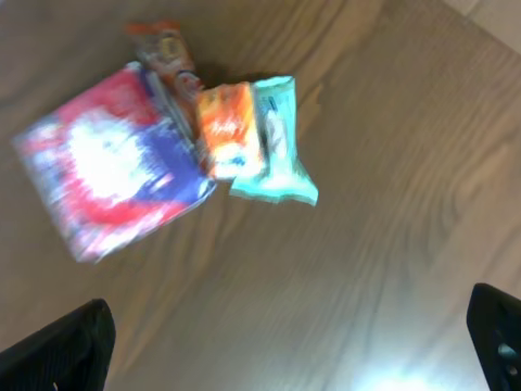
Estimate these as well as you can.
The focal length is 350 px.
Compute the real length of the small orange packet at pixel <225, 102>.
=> Around 0.078 m.
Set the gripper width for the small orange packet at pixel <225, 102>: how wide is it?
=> Around 0.048 m.
